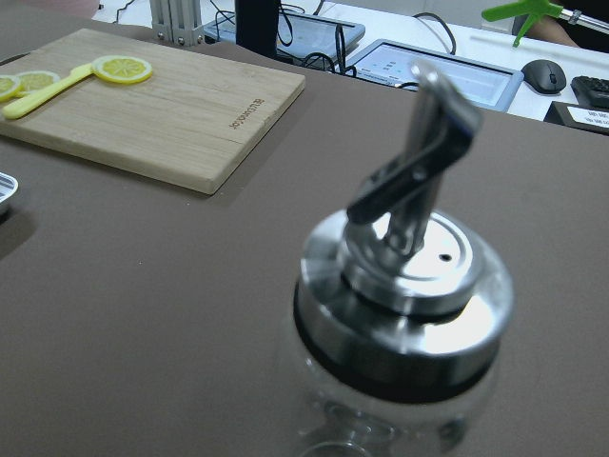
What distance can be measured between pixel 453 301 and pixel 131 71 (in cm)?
50.3

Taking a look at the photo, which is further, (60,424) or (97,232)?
(97,232)

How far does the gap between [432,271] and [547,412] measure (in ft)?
0.714

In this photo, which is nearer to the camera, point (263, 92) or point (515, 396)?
point (515, 396)

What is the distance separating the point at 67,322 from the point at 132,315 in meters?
0.040

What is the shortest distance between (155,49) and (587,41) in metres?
1.210

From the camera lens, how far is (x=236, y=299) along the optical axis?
30.1 centimetres

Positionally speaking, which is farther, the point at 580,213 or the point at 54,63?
the point at 54,63

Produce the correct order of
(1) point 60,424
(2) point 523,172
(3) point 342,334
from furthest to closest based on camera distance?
1. (2) point 523,172
2. (1) point 60,424
3. (3) point 342,334

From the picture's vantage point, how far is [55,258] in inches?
12.49

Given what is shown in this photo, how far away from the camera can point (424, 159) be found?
0.277ft

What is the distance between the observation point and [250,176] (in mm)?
407

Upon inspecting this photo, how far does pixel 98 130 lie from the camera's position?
41.8 cm

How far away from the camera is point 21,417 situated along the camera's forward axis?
0.233 metres

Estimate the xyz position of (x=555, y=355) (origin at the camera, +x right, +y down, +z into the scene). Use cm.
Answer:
(16.1, 8.3, 28.4)

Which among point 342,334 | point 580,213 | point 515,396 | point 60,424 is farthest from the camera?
point 580,213

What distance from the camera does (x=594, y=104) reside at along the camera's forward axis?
2.559 ft

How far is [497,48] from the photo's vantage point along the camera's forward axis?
1005 mm

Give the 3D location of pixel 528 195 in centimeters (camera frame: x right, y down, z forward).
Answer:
(20.9, -3.0, 41.3)

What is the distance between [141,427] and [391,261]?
0.199 m

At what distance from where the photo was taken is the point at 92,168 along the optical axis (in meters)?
0.400

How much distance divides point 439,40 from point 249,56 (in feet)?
1.968

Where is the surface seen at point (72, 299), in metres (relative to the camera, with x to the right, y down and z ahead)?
(-0.154, 0.048, 0.292)
